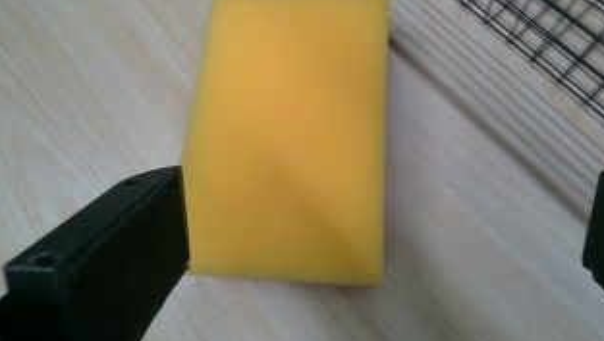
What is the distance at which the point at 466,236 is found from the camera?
15.5 centimetres

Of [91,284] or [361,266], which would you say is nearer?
[91,284]

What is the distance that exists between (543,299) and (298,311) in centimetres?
8.9

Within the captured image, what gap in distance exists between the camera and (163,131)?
188 mm

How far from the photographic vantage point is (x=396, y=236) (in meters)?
0.159

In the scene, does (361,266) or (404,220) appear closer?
(361,266)

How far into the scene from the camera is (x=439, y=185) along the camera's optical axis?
0.161 metres

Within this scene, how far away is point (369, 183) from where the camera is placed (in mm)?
135

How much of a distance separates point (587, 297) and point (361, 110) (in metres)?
0.105

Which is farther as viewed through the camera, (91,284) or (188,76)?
(188,76)

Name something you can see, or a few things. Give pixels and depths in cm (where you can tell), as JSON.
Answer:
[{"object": "basket mesh", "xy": [591, 26]}, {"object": "sponge", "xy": [292, 130], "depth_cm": 14.5}]

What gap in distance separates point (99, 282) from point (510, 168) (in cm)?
14.6

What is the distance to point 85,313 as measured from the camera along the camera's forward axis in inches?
2.35

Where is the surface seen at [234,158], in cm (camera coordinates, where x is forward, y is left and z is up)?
(14.6, 2.3, 0.4)

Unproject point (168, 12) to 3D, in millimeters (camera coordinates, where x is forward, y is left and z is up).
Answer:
(204, 63, 76)

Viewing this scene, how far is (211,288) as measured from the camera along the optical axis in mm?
167

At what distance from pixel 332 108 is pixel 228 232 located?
0.176 ft

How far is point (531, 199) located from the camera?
0.504 ft
